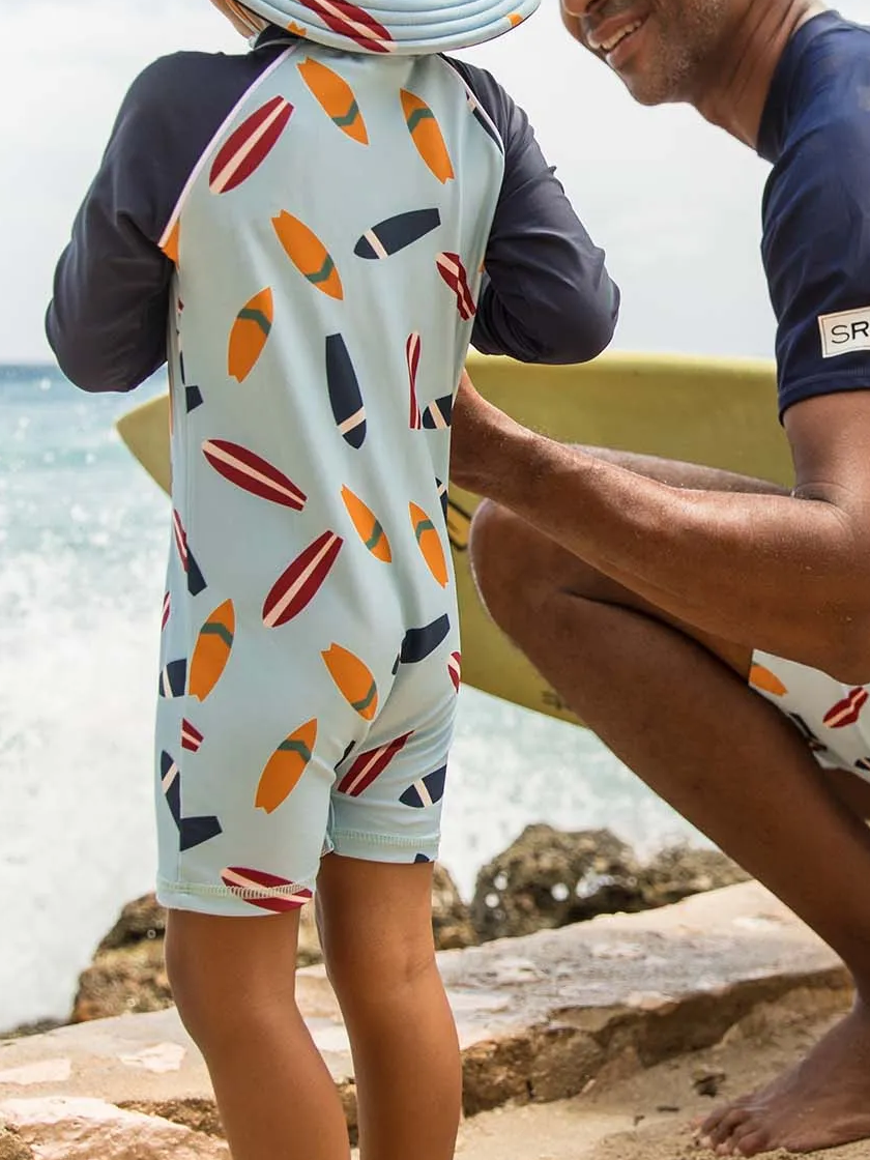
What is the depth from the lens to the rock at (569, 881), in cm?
391.6
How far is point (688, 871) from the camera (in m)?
4.008
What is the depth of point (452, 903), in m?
3.671
